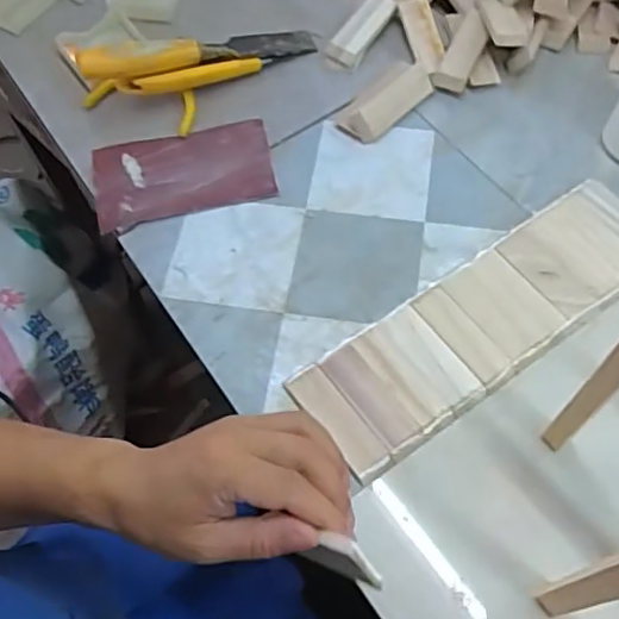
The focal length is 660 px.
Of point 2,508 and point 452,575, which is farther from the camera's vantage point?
point 452,575

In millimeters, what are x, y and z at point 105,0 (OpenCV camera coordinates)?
(-216, -326, 699)

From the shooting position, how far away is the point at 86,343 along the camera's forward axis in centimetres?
94.9

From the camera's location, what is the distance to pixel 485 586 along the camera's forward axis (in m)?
0.444

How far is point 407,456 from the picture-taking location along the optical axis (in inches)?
18.73

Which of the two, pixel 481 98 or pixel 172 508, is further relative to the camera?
pixel 481 98

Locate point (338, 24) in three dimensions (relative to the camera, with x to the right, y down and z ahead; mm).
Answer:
(30, -290, 672)

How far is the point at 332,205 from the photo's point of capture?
0.585 meters

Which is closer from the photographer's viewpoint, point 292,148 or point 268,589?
point 268,589

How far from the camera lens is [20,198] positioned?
98.2cm

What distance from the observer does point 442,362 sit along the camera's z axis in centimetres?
50.2

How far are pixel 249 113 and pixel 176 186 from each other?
0.105m

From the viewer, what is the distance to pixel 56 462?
40.6cm

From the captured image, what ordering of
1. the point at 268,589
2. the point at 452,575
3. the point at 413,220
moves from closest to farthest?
the point at 452,575 → the point at 268,589 → the point at 413,220

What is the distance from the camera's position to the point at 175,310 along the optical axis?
54.3 cm

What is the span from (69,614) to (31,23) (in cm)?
59.6

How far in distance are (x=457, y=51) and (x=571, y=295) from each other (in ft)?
0.888

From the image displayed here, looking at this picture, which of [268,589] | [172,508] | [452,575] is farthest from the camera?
[268,589]

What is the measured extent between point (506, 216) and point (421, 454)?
0.224m

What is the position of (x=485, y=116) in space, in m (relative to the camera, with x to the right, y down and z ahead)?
(0.166, -0.182, 0.624)

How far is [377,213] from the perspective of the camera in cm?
57.9

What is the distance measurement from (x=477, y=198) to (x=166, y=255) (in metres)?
0.275

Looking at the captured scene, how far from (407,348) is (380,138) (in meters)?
0.216
